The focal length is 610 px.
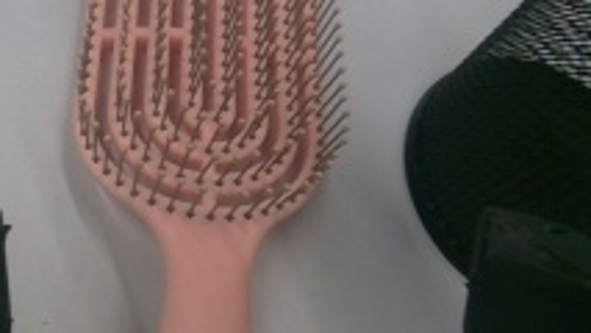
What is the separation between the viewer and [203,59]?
17.0cm

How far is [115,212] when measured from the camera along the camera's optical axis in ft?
0.521

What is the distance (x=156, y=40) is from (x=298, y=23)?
4.4 cm

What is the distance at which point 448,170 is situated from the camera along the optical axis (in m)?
0.176

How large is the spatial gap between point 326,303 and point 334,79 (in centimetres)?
7.2

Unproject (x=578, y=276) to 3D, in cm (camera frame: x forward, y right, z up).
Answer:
(8.2, 3.4, -1.4)

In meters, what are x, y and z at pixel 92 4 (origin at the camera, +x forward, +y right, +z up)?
(0.173, -0.060, 0.048)

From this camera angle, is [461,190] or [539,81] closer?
[539,81]

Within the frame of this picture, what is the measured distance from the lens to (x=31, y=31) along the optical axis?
6.78 inches

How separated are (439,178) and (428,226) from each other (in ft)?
0.048

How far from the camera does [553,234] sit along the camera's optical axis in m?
0.093

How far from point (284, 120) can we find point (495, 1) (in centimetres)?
11.0

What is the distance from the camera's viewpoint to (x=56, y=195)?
0.509ft

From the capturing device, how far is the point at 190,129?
159 millimetres

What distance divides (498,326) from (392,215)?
9.2 cm

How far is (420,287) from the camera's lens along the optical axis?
0.180 meters

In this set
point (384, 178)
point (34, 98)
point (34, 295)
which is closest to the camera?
point (34, 295)

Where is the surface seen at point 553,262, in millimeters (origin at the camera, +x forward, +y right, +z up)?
(86, 33, -13)

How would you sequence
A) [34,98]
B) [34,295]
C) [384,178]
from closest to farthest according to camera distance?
[34,295] → [34,98] → [384,178]

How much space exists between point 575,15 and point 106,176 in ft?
0.366

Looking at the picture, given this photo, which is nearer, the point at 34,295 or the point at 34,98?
the point at 34,295

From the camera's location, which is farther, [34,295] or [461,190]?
[461,190]

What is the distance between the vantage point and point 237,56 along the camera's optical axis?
0.568 ft
